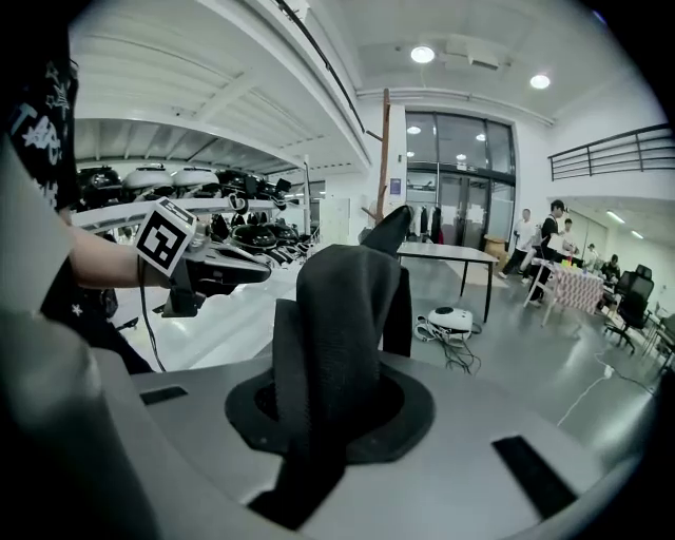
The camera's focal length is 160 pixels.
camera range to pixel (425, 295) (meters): 2.160
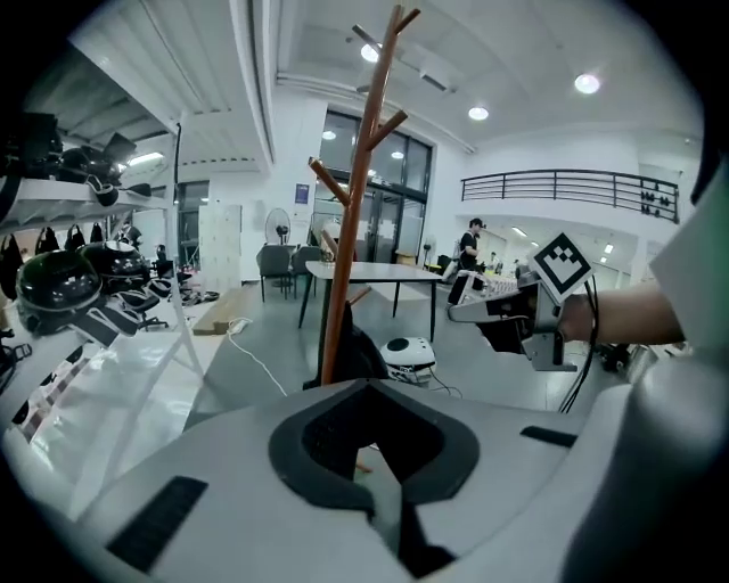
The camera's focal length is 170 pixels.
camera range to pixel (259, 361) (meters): 1.215
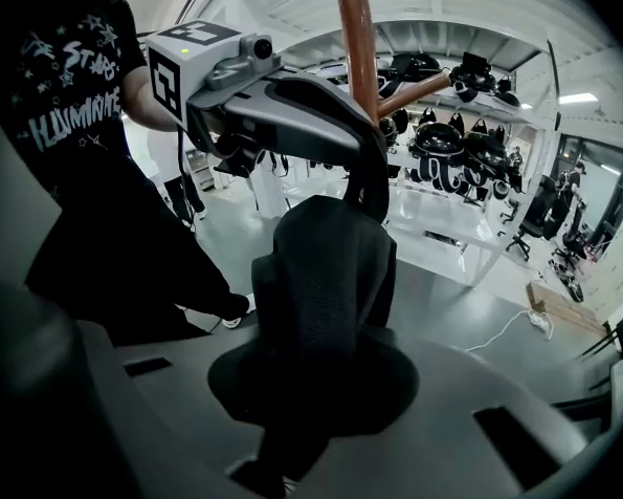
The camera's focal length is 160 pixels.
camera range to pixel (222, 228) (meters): 1.855
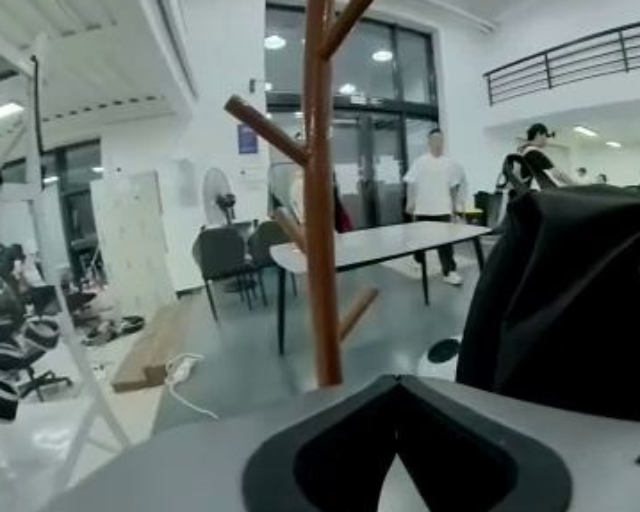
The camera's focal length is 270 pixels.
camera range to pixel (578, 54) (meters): 2.522
